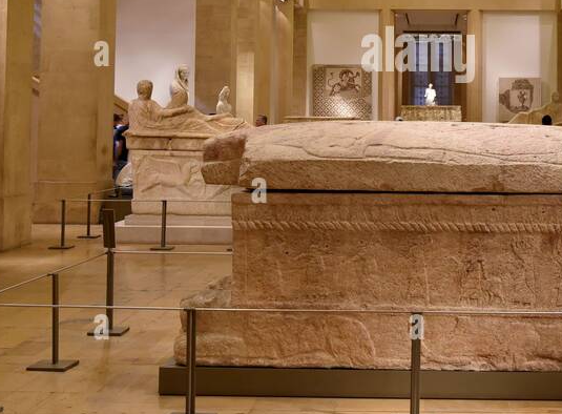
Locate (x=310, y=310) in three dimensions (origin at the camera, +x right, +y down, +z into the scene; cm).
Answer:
(15, 48, 450)

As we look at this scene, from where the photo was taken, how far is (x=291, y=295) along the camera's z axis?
4.85 meters

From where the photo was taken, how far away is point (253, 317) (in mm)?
4891

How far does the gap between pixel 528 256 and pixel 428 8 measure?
22.1 meters

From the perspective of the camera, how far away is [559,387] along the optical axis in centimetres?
460

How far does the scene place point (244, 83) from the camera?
1934 centimetres

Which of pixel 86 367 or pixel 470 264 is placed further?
pixel 86 367

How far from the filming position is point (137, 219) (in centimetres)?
1162

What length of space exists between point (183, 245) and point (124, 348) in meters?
5.03

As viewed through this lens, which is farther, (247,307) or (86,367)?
(86,367)

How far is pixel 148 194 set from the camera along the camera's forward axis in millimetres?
12114

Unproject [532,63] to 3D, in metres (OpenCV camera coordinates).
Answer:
(7.17, -4.07, 25.96)

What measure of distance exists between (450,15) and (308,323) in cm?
2736

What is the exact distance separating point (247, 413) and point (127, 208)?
26.8 ft

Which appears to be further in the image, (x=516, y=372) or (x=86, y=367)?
(x=86, y=367)

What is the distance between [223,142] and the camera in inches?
199

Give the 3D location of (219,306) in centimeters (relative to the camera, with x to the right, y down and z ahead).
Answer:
(-31, 50, 503)

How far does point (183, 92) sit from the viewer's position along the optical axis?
12.2 m

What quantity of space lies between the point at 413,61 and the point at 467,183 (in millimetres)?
30219

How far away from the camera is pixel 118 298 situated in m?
7.79

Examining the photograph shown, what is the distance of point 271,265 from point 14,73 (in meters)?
6.46
